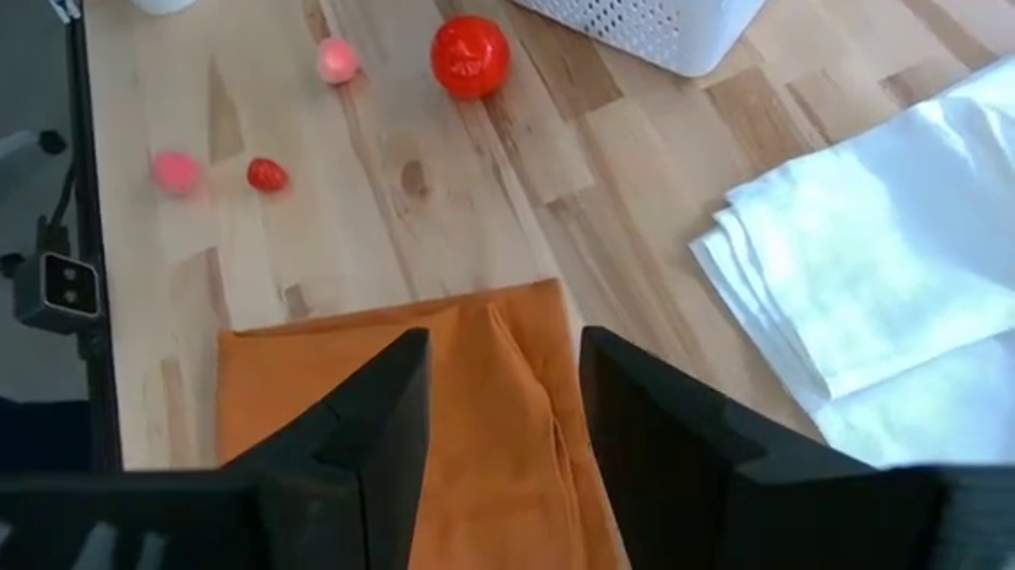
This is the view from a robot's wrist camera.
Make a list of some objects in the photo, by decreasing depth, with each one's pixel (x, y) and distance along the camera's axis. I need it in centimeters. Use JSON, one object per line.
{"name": "pink ball", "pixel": [178, 174], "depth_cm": 43.5}
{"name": "pink ball", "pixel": [337, 62], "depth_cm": 42.7}
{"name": "red strawberry", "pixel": [263, 174], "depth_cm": 41.5}
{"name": "orange toy fruit", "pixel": [470, 55], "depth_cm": 38.2}
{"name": "orange cloth", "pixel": [512, 478], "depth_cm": 31.1}
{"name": "white cloth", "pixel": [874, 273], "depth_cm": 30.2}

